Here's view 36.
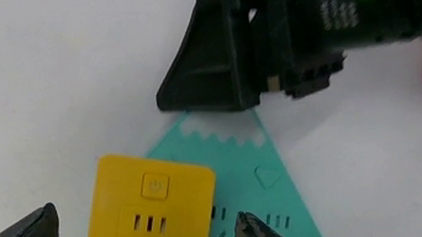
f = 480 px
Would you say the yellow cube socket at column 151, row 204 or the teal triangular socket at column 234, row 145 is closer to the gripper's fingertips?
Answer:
the yellow cube socket
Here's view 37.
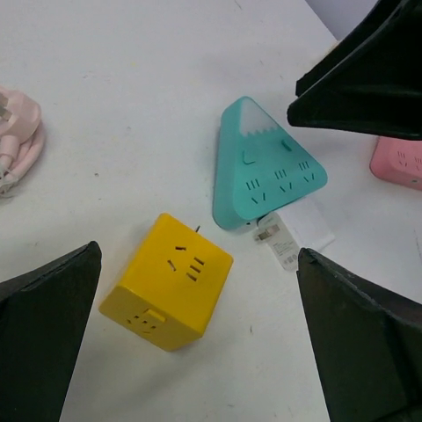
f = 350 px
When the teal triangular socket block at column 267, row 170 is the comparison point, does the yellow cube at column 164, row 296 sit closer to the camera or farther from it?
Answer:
closer
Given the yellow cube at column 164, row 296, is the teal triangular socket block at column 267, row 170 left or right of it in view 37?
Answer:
right
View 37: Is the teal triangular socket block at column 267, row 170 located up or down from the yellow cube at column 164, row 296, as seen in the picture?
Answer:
up
